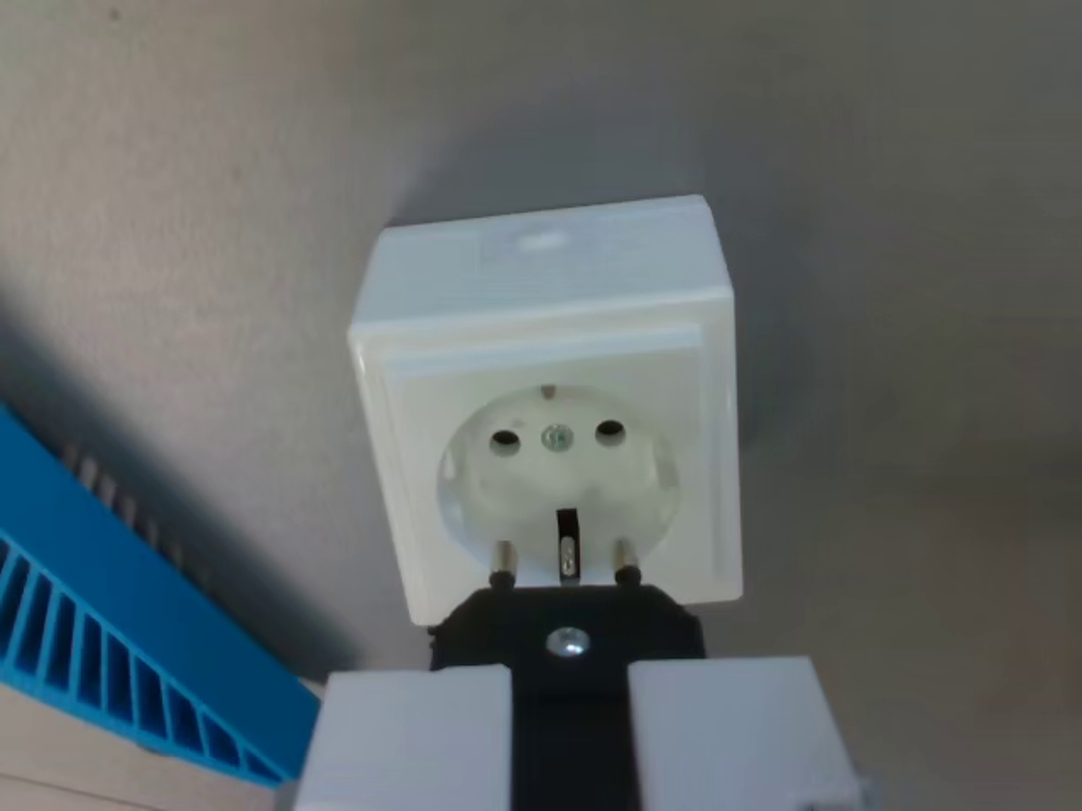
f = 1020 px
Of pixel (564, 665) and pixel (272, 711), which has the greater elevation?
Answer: Pixel (564, 665).
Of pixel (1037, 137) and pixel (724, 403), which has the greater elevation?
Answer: Pixel (724, 403).
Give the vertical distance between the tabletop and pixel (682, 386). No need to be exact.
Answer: About 5 cm.
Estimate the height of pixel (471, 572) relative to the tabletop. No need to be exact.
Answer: About 5 cm.
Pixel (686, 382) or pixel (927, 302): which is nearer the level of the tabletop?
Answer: Pixel (927, 302).
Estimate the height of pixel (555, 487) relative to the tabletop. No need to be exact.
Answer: About 3 cm.
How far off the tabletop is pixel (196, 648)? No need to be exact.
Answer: About 2 cm.
